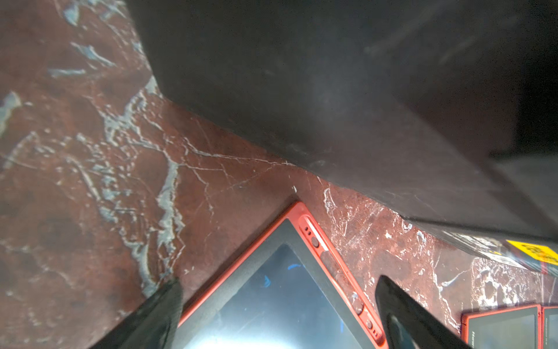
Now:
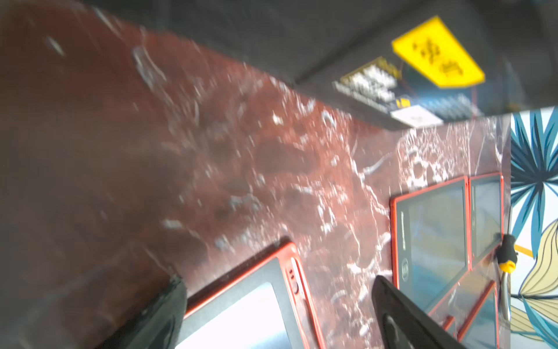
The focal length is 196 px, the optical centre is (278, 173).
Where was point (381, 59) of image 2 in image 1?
[492, 239]
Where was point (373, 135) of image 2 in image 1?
[452, 253]
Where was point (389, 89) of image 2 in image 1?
[487, 246]
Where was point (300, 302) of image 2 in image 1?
out of view
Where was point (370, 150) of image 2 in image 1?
[449, 266]
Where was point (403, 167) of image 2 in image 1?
[475, 285]
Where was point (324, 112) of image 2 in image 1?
[419, 232]
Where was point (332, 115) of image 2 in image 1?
[424, 234]
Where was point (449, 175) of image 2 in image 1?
[520, 300]
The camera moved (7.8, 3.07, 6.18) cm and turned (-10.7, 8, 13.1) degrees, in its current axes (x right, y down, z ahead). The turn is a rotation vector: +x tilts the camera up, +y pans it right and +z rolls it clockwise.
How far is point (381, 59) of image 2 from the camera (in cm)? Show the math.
Same point in image 1: (492, 239)
Lens distortion: small, but non-square pixels can throw off triangulation
Depth: about 8.5 cm
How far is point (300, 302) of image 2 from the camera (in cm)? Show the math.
Same point in image 1: out of view, so can't triangulate
Depth: about 13.6 cm
